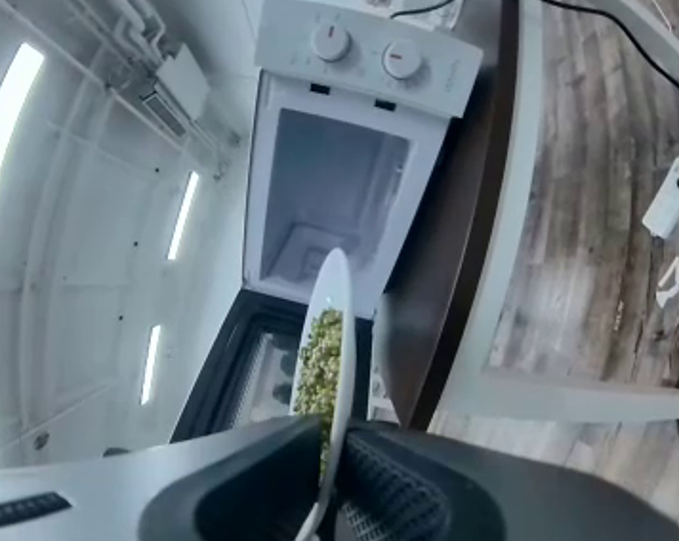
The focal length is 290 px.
Estimate depth: point (x=157, y=260).
Approx. 395.5cm
how far is point (x=157, y=260) from the table located at (x=483, y=153) in real life
Approx. 471.6cm
depth check: point (x=534, y=298) beyond the open microwave located at (x=336, y=199)? Write 1 for yes and 0 for no.
1
How far back from the lens is the table located at (x=483, y=153)?
Approx. 26.0cm
Say how far the open microwave located at (x=336, y=199) is from point (x=534, y=298).
Approx. 95.8cm
Depth-wise, how much farther is point (x=189, y=301) than point (x=145, y=94)?
Approx. 218.3cm
For this image, determine the depth of point (x=313, y=20).
Approx. 24.3cm
